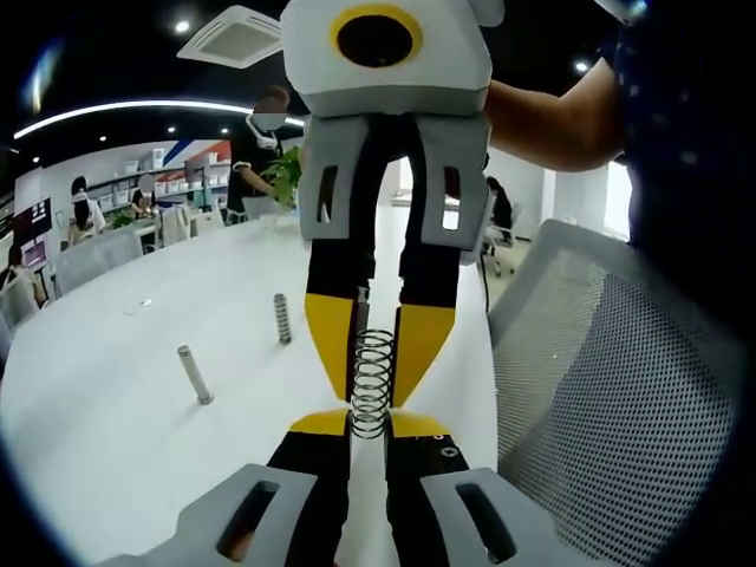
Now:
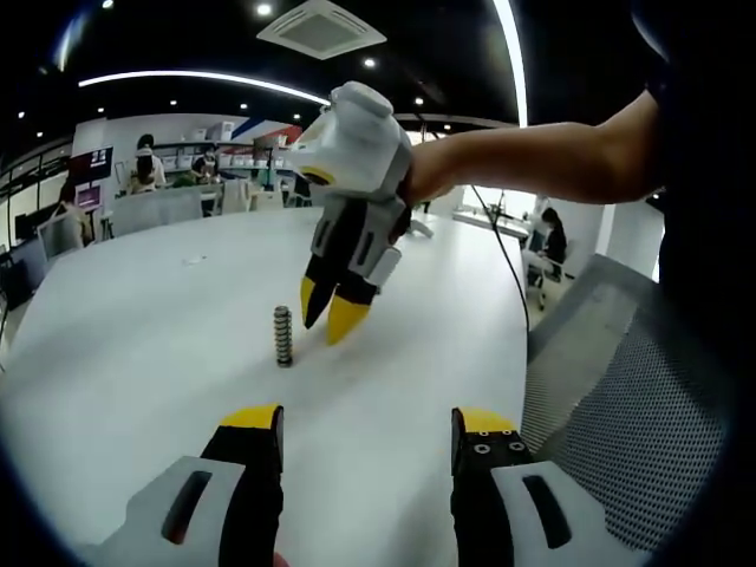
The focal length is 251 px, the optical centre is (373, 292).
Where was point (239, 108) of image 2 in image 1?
[167, 132]
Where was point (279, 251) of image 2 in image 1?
[214, 279]
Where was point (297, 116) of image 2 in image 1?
[224, 130]
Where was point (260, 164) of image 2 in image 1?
[194, 186]
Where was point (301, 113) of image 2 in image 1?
[228, 127]
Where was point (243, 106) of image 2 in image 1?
[171, 130]
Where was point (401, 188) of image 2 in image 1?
moved
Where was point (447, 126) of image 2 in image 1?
hidden
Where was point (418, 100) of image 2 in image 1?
hidden
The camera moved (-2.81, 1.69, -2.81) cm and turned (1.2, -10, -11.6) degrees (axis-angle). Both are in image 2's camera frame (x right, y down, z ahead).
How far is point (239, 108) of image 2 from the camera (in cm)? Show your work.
In image 1: (167, 132)
Lens distortion: too large to triangulate
Depth ≈ 358.1 cm
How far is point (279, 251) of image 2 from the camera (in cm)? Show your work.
In image 1: (214, 279)
Lens distortion: too large to triangulate
Depth ≈ 53.3 cm
